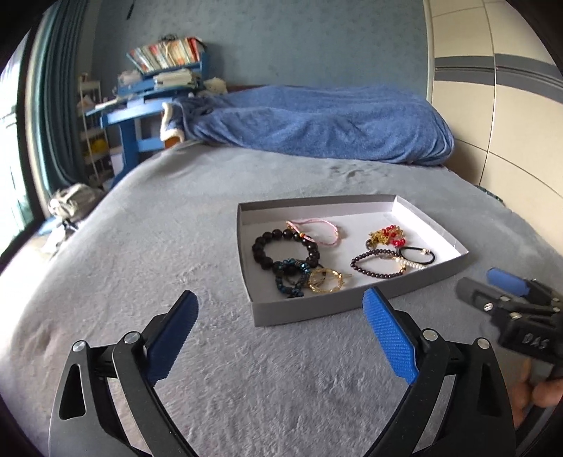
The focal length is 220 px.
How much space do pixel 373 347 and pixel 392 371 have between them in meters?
0.03

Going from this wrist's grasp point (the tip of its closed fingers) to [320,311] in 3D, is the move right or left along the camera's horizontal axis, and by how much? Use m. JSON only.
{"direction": "right", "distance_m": 0.034}

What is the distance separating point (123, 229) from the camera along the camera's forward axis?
29.1 centimetres

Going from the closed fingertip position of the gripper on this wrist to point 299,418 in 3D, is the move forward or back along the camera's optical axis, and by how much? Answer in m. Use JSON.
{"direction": "back", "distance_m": 0.022}

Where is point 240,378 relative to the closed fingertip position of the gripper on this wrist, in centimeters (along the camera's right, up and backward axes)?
(-3.1, -7.6, -0.5)

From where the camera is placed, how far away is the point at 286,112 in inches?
33.69

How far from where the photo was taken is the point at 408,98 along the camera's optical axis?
2.729 ft

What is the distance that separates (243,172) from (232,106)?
697 mm

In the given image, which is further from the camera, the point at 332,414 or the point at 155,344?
the point at 332,414

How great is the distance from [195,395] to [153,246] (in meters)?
0.21

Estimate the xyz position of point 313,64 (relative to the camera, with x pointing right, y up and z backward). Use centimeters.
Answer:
(24.2, 127.8, -126.9)

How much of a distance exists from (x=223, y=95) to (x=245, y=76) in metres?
0.45

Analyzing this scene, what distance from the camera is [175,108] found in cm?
73.7

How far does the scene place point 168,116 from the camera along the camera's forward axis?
0.73m

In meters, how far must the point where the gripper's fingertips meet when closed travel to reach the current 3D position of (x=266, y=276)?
0.10

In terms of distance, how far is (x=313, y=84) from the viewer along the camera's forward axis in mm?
1368

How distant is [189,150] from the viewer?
70.7cm

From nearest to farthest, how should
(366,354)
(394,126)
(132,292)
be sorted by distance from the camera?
1. (366,354)
2. (132,292)
3. (394,126)

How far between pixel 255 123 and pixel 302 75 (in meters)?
0.91

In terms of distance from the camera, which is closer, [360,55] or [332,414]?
[332,414]

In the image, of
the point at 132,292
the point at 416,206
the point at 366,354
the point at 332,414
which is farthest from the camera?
the point at 416,206

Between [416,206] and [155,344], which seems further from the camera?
[416,206]

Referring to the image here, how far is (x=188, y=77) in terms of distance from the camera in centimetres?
85.7

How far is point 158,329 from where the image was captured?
0.07 meters

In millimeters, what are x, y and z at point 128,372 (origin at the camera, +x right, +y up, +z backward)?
(-49, -44, -45)

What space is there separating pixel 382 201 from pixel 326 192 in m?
0.13

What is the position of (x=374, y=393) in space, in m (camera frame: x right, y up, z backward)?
(0.071, -0.123, -0.120)
